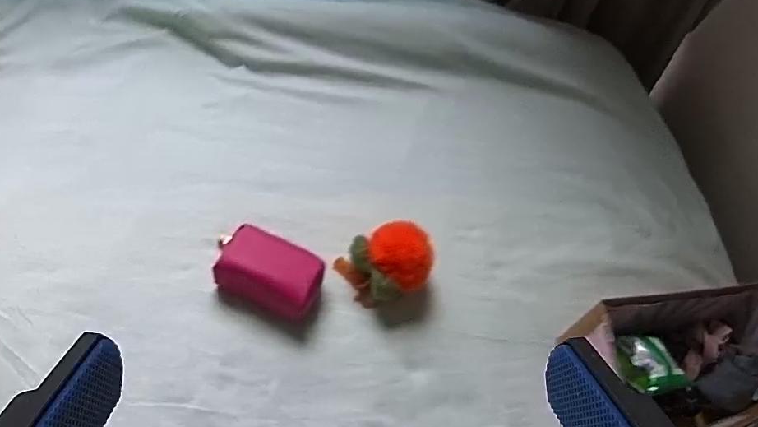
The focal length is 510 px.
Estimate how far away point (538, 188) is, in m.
0.68
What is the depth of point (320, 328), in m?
0.50
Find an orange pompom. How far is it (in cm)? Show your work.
Pixel: (398, 246)
Opposite edges: (376, 229), (428, 274)
Size in the image = √((428 − 376)² + (274 − 229)²) = 69 px
Real size ≈ 7.0 cm
Depth = focal length × real size ÷ size in the image = 510 × 7.0 ÷ 69 = 51.7 cm
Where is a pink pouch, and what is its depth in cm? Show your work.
Pixel: (279, 276)
Opposite edges: (221, 249), (317, 295)
Size in the image = √((317 − 221)² + (295 − 249)²) = 106 px
Real size ≈ 10.5 cm
Depth = focal length × real size ÷ size in the image = 510 × 10.5 ÷ 106 = 50.5 cm
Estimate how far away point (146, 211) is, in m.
0.55
